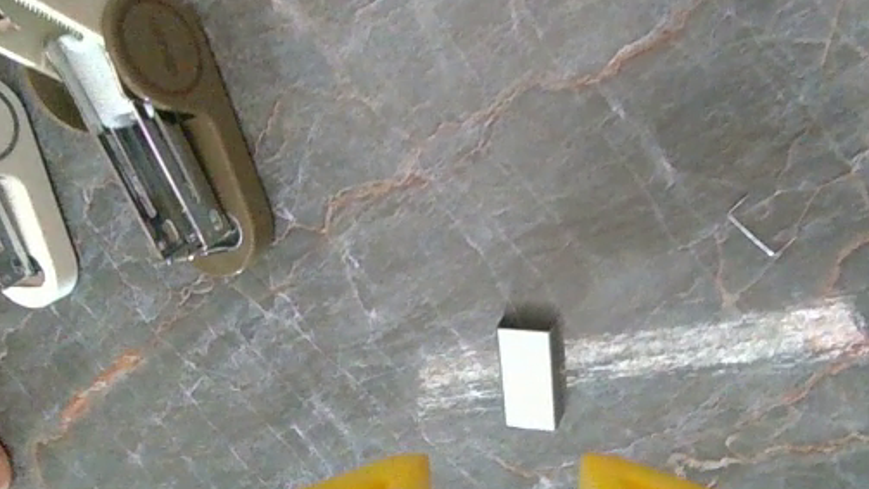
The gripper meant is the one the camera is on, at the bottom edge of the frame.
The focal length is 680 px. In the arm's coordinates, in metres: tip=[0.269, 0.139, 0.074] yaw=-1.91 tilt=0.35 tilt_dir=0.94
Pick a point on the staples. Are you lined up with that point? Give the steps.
Staples: pixel (531, 377)
Spot straight below the gripper: (598, 305)
Error right in the picture ≈ -0.013 m
Error up in the picture ≈ -0.017 m
Picture right, in the arm's axes = (cos(yaw), sin(yaw)) = (cos(-1.91), sin(-1.91)) = (-0.333, -0.943)
Picture up, in the arm's axes = (-sin(yaw), cos(yaw)) = (0.943, -0.333)
Move = error right × picture right + error up × picture up = -0.013 × (-0.333, -0.943) + (-0.017) × (0.943, -0.333) = (-0.012, 0.018) m
Target = tip + move = (0.269, 0.139) + (-0.012, 0.018) = (0.257, 0.157) m
Distance to move = √((-0.012)² + 0.018²) = 0.022 m
Lined up (within 0.02 m)? 0.022 ≥ 0.02, so no
